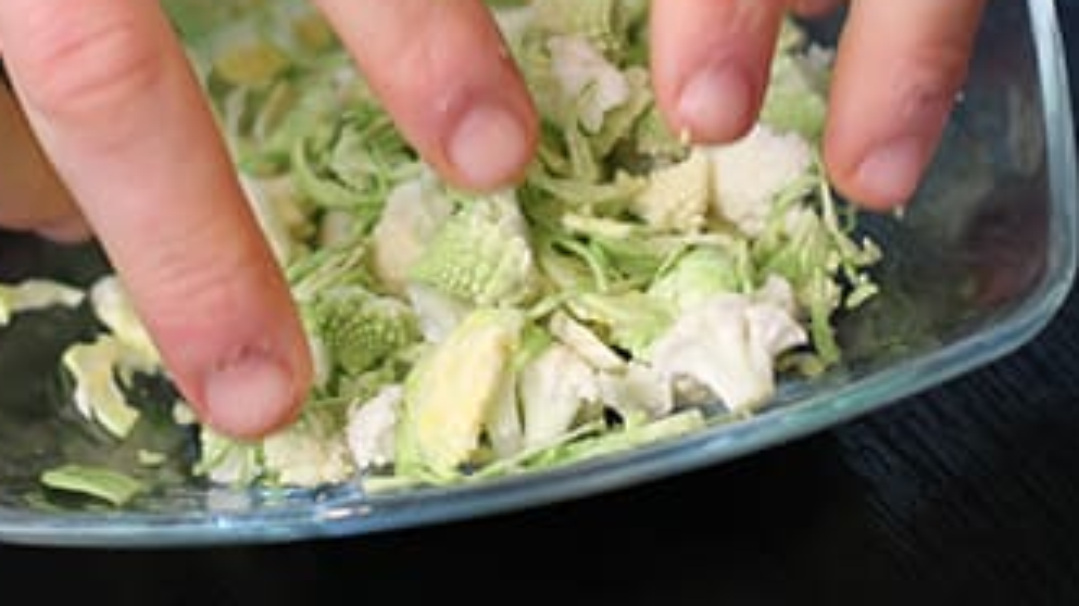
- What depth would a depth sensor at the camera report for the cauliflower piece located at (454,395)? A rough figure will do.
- 18 in.
